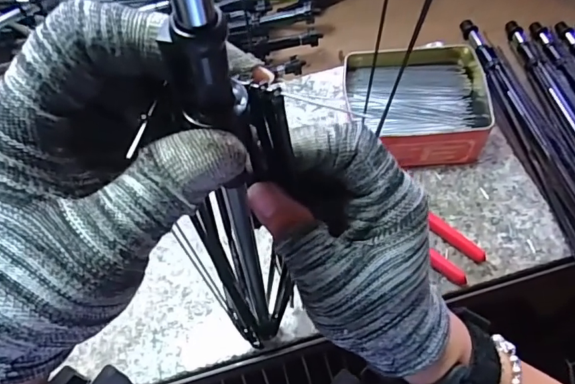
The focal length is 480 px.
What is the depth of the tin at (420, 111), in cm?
44.3
